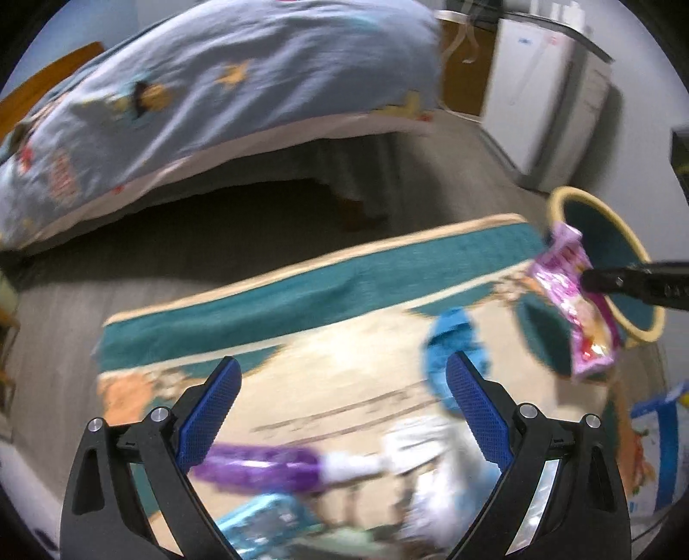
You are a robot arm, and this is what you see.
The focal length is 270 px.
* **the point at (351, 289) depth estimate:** 22.1 cm
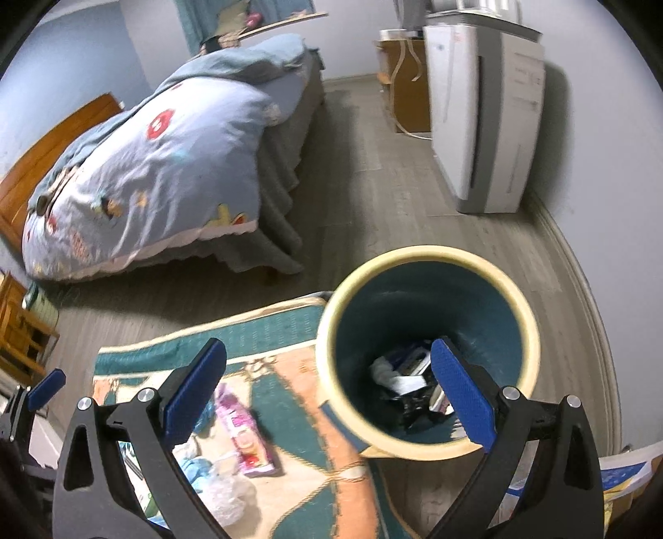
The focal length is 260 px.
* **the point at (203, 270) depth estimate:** 78.6 cm
